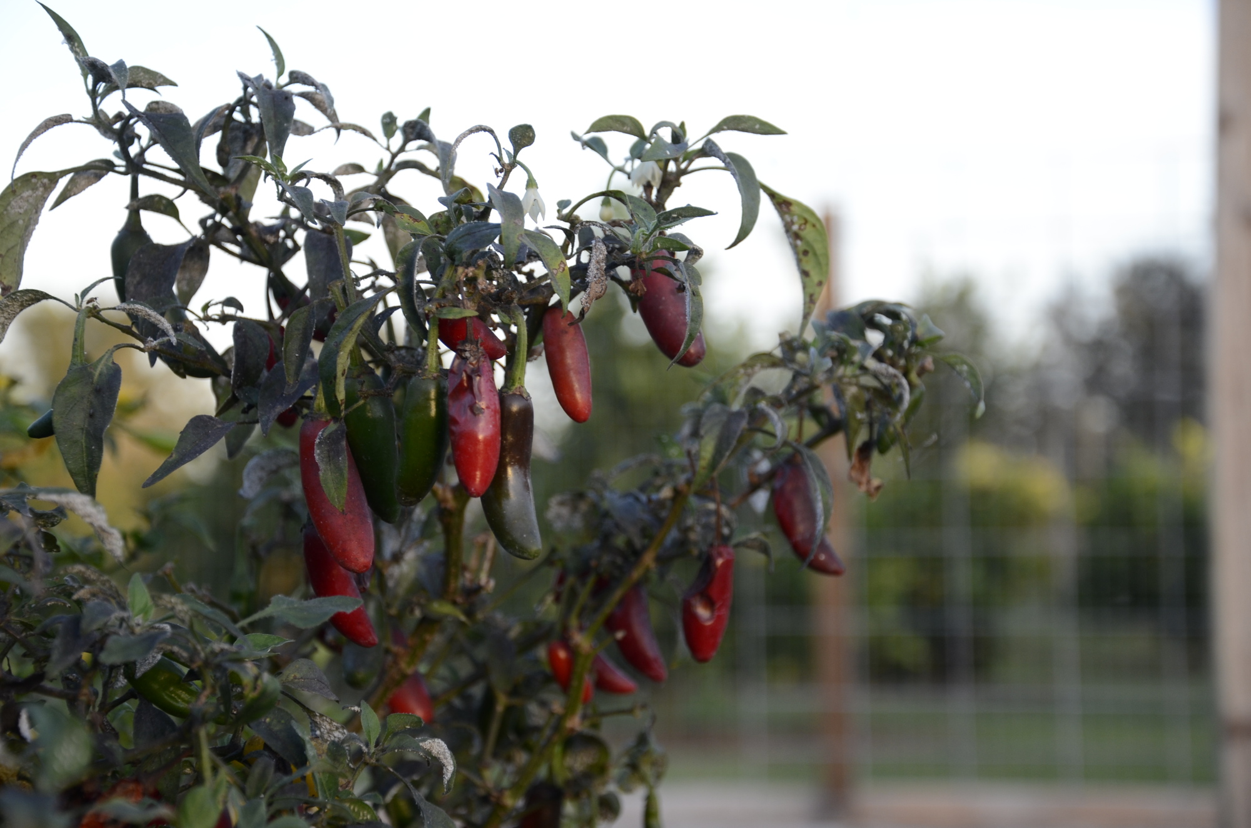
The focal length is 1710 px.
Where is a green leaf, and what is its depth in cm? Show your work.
Pixel: (804, 247)
Edges: (792, 199), (807, 325)
Apparent size = √((807 - 792)² + (325 - 199)²) = 127 px
Actual size ≈ 5.8 cm
Depth = focal length × actual size / apparent size = 1710 × 5.8 / 127 = 78.1 cm
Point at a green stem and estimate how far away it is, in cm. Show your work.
Pixel: (516, 353)
Edges: (513, 393), (519, 307)
Apparent size = √((519 - 513)² + (393 - 307)²) = 86 px
Actual size ≈ 3.3 cm
Depth = focal length × actual size / apparent size = 1710 × 3.3 / 86 = 65.6 cm
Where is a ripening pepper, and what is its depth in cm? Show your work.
Pixel: (514, 480)
Edges: (513, 391), (515, 555)
Apparent size = √((515 - 513)² + (555 - 391)²) = 164 px
Actual size ≈ 6.3 cm
Depth = focal length × actual size / apparent size = 1710 × 6.3 / 164 = 65.7 cm
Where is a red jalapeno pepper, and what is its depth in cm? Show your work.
Pixel: (326, 516)
Edges: (304, 420), (363, 570)
Apparent size = √((363 - 304)² + (570 - 420)²) = 161 px
Actual size ≈ 6.1 cm
Depth = focal length × actual size / apparent size = 1710 × 6.1 / 161 = 64.8 cm
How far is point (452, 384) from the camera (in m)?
0.632
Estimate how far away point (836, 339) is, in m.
0.752
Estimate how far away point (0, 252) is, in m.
0.666
